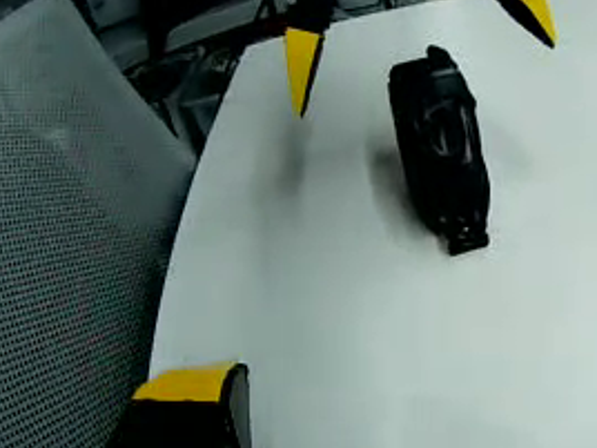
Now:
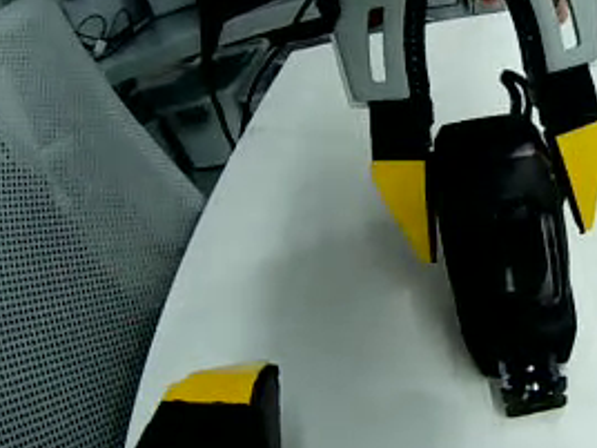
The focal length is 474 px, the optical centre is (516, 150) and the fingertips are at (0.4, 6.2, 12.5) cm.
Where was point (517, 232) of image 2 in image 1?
[446, 118]
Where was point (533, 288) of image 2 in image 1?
[459, 155]
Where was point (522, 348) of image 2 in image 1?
[455, 205]
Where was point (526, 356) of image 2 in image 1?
[459, 210]
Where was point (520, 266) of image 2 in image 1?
[449, 136]
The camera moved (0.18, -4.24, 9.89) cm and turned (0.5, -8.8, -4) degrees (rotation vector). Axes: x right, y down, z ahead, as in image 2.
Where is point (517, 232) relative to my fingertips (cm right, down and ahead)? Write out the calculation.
Match in image 1: (446, 118)
Lens distortion: small
With the camera's turn undone = (446, 118) rotated by (-0.5, 8.8, 4) degrees = (521, 120)
Disparity in y = 120 - 232 = -112 px
Pixels from centre = 120 - 150 = -30 px
Depth = (focal length * move down - pixels from centre * move ahead) / disparity = (474 * (-4.24) - (-30) * 9.89) / (-112) = (-2009.76 - (-296.7)) / (-112) = -1713.06 / (-112) = 15.3 cm
Right of the camera = (x - centre x) * depth / focal length = (517 - 516) * 15.3 / 474 = 0.0 cm
Down from the camera = (y - centre y) * depth / focal length = (232 - 150) * 15.3 / 474 = 2.6 cm
Offset = (right, down, depth) - fingertips = (0.0, 2.6, 15.3) - (0.4, 6.2, 12.5) = (-0.4, -3.6, 2.8) cm
If I closed now, would that point be between the fingertips? no
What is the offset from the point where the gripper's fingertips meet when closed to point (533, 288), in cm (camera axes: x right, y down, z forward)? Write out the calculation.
Match in image 1: (459, 155)
Lens distortion: small
With the camera's turn undone = (459, 155) rotated by (-0.5, 8.8, 4) degrees = (532, 158)
Disparity in y = 158 - 288 = -130 px
Pixels from centre = 158 - 150 = 8 px
Depth = (focal length * move down - pixels from centre * move ahead) / disparity = (474 * (-4.24) - 8 * 9.89) / (-130) = (-2009.76 - 79.12) / (-130) = -2088.88 / (-130) = 16.1 cm
Right of the camera = (x - centre x) * depth / focal length = (533 - 516) * 16.1 / 474 = 0.6 cm
Down from the camera = (y - centre y) * depth / focal length = (288 - 150) * 16.1 / 474 = 4.7 cm
Offset = (right, down, depth) - fingertips = (0.6, 4.7, 16.1) - (0.4, 6.2, 12.5) = (0.2, -1.5, 3.6) cm
If I closed now, would that point be between the fingertips? no
